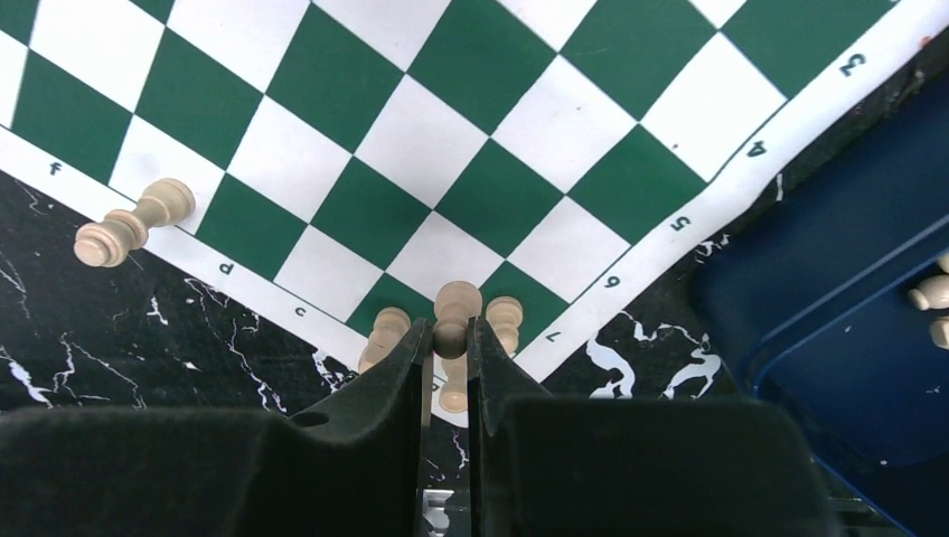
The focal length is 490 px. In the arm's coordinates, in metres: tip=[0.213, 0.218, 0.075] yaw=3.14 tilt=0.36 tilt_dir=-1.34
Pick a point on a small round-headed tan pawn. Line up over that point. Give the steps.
Small round-headed tan pawn: pixel (459, 302)
Where the gripper would land: (453, 312)
Offset right in the image ≈ 0.002 m
Offset up in the image ≈ 0.003 m
Image right, in the arm's axes = (cos(yaw), sin(yaw)) = (cos(3.14), sin(3.14)) = (-1.000, 0.002)
Image up, in the arm's axes = (-sin(yaw), cos(yaw)) = (-0.002, -1.000)
Move = offset right × image right + offset up × image up = 0.002 × (-1.000, 0.002) + 0.003 × (-0.002, -1.000) = (-0.002, -0.003) m
Target = tip + move = (0.213, 0.218) + (-0.002, -0.003) = (0.211, 0.215) m
Length of the move = √((-0.002)² + (-0.003)²) = 0.004 m
Lined up already (within 0.02 m)? 0.004 < 0.02, so yes
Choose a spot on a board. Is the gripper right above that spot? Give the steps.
Board: pixel (511, 145)
Where the gripper would land: (453, 312)
Offset right in the image ≈ 0.018 m
Offset up in the image ≈ 0.041 m
Image right, in the arm's axes = (cos(yaw), sin(yaw)) = (cos(3.14), sin(3.14)) = (-1.000, 0.002)
Image up, in the arm's axes = (-sin(yaw), cos(yaw)) = (-0.002, -1.000)
Move = offset right × image right + offset up × image up = 0.018 × (-1.000, 0.002) + 0.041 × (-0.002, -1.000) = (-0.018, -0.041) m
Target = tip + move = (0.213, 0.218) + (-0.018, -0.041) = (0.195, 0.177) m
Length of the move = √((-0.018)² + (-0.041)²) = 0.045 m
Lined up (within 0.02 m)? 0.045 ≥ 0.02, so no
